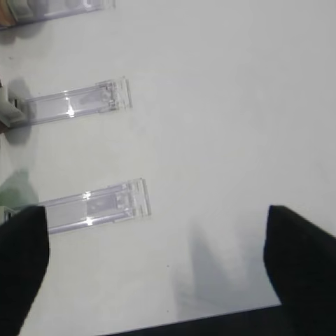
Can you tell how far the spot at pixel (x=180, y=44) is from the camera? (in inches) 15.8
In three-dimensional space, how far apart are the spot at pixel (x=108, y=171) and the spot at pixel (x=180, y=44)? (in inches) 6.8
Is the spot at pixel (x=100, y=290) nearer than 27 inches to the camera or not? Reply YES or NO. YES
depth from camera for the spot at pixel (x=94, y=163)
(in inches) 14.2
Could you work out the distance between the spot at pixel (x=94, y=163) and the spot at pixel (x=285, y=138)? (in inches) 7.9
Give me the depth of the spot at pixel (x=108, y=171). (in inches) 14.1
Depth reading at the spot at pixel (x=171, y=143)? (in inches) 14.3
